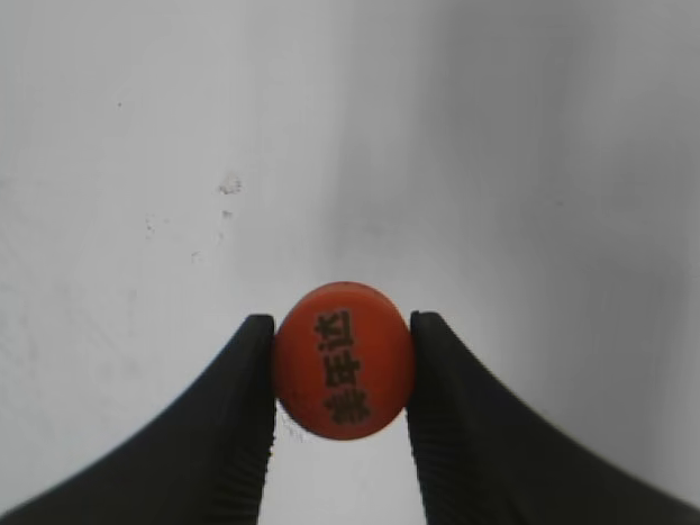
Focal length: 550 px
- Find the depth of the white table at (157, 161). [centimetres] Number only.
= 18.2
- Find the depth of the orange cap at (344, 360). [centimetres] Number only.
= 10.2
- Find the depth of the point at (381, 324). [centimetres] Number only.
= 10.5
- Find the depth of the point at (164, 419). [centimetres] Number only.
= 8.0
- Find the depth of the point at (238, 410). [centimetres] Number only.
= 8.3
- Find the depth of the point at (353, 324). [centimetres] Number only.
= 10.3
